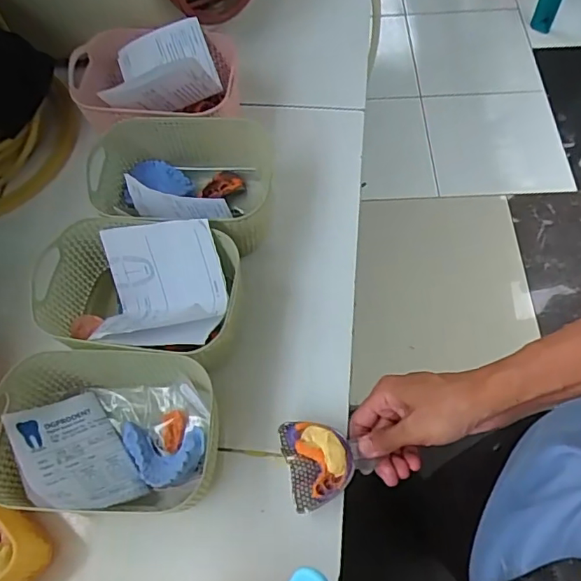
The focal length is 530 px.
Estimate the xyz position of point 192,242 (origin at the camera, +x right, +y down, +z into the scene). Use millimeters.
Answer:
(-87, -42, 470)

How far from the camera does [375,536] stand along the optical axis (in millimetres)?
1132

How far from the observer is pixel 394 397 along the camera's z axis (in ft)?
1.46

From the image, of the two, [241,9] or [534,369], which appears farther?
[241,9]

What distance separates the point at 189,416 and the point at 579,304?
1272 millimetres

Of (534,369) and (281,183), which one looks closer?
(534,369)

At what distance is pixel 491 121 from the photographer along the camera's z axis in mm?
1920

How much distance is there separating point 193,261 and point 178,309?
54 millimetres

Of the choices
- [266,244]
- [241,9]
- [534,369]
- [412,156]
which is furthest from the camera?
[412,156]

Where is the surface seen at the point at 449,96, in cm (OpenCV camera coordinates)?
(53.1, -64.8, 177.9)

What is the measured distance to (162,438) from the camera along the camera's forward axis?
454 millimetres

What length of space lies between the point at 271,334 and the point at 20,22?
1.530 feet

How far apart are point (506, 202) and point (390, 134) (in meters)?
0.50

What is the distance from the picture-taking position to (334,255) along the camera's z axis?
0.56 m

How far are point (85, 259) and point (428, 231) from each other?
124.5cm

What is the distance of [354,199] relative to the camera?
1.885 ft

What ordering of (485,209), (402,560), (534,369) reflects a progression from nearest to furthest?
(534,369) < (402,560) < (485,209)

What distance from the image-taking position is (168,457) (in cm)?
45.2

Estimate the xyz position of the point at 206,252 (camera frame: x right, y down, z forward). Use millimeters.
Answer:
(-74, -34, 473)

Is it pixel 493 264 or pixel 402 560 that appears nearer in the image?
pixel 402 560

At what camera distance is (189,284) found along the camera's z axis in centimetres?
49.2

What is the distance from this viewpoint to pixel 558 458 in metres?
0.38

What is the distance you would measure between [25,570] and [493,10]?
7.154 ft
